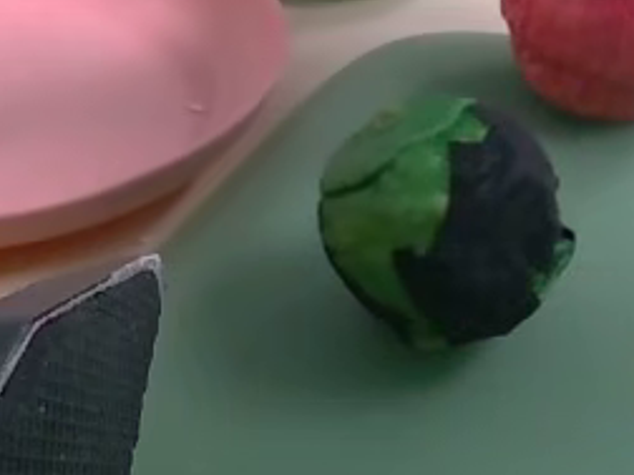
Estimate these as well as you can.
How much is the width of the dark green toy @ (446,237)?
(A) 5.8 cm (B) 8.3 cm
(A) 5.8 cm
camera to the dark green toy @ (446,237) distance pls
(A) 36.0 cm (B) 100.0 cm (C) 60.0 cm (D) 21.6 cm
(D) 21.6 cm
